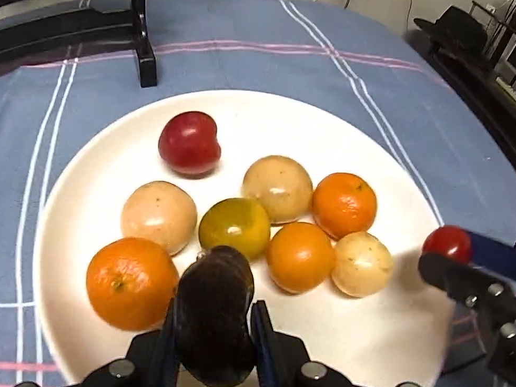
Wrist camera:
Should the camera swing right or left to carry the pale round fruit at [159, 213] away from the centre of the view? Return JSON. Answer: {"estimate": "right"}
Suppose the picture is shown in a mirror. Does the small orange at [132, 277] then appear on the right? Return JSON. Answer: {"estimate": "yes"}
With pixel rows counted downward from the top edge, which has the larger row number, the small orange at [132, 277] or the pale round fruit at [159, 213]? Return JSON. Answer: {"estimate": "the small orange"}
